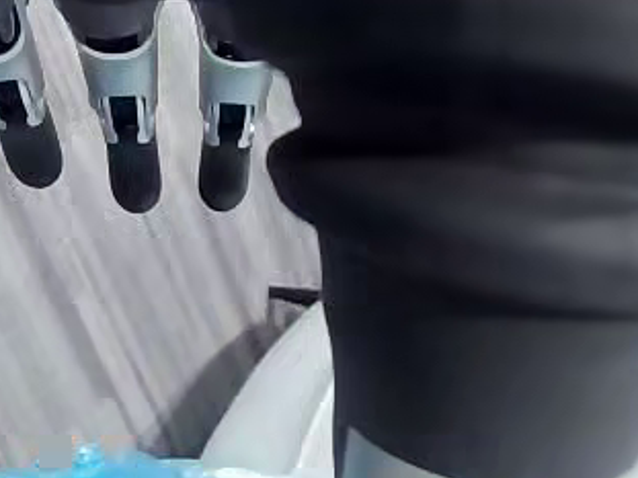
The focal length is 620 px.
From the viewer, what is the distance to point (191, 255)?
0.930m

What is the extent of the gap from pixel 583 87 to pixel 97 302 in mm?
787

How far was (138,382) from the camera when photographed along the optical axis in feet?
2.673

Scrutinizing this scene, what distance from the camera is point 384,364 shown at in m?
0.070

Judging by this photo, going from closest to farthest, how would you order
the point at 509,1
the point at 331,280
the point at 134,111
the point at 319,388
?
the point at 509,1
the point at 331,280
the point at 134,111
the point at 319,388

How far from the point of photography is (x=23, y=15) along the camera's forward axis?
0.115 m

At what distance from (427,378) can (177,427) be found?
2.827 ft

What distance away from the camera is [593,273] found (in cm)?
6.1

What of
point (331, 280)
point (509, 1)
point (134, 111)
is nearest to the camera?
point (509, 1)

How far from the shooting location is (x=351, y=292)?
0.074 m

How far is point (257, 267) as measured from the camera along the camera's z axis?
1059 millimetres

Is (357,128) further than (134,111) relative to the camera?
No

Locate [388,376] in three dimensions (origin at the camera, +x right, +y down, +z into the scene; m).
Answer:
(0.008, 0.015, 0.070)

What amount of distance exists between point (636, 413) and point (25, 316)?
72.7cm

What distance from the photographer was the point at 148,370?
83.1 cm

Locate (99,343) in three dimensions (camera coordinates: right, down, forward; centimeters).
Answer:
(-28.2, 13.4, 77.1)

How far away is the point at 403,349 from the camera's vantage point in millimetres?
68

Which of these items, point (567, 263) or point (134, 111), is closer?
point (567, 263)

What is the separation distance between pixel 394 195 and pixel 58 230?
0.751 m

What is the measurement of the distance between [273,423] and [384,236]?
0.650 meters

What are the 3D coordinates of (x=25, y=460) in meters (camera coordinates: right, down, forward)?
(-0.334, 0.252, 0.665)

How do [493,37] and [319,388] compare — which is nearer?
[493,37]

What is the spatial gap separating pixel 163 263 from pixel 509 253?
853 millimetres
